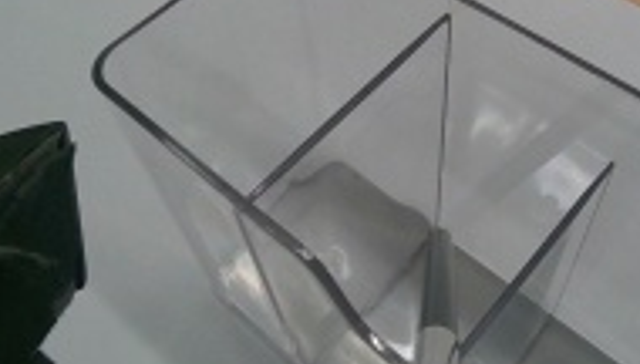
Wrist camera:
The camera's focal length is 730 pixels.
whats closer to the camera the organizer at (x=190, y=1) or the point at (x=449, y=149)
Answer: organizer at (x=190, y=1)
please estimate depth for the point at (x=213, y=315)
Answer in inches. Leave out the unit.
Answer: 8.7
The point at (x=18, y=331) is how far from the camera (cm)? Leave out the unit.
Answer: 7.8
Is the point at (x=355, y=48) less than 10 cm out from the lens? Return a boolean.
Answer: False
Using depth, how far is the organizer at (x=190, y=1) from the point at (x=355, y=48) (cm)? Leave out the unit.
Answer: 4.9
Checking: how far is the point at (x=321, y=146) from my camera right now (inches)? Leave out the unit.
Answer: 5.4
